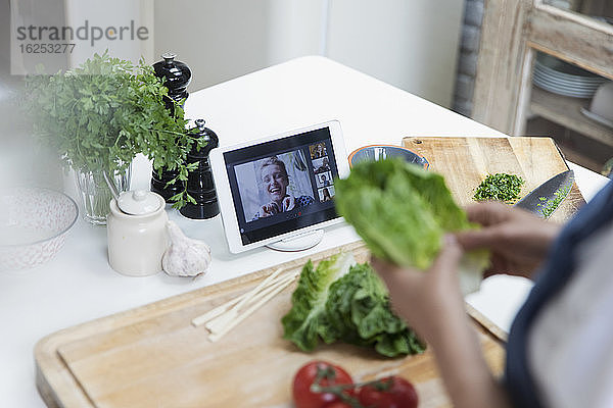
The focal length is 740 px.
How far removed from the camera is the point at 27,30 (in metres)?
2.19

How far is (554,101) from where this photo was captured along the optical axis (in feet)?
9.26

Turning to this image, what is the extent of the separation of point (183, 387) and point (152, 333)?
0.13 metres

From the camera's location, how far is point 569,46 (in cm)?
264

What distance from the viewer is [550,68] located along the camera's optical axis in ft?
9.14

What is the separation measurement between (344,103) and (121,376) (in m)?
1.08

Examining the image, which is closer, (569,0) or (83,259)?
(83,259)

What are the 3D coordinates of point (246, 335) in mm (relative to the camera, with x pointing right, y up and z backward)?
(-92, -202, -1146)

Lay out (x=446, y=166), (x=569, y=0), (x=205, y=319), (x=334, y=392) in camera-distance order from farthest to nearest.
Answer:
(x=569, y=0) > (x=446, y=166) > (x=205, y=319) > (x=334, y=392)

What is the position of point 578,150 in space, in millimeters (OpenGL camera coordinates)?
(1020, 201, -2791)

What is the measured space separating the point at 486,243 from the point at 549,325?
20 cm

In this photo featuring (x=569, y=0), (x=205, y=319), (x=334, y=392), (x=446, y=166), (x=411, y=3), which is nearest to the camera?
(x=334, y=392)

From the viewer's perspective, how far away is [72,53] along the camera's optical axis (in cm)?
236

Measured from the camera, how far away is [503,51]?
290 centimetres

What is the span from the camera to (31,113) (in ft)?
3.99

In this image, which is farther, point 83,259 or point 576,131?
point 576,131

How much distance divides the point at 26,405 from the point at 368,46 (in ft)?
7.64

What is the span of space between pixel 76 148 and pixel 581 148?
210cm

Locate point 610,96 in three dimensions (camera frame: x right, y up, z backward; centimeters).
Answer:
(107, 38, -262)

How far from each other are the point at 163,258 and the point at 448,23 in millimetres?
2281

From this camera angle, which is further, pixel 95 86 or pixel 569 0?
pixel 569 0

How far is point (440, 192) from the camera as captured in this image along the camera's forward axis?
95cm

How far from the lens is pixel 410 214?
0.83 m
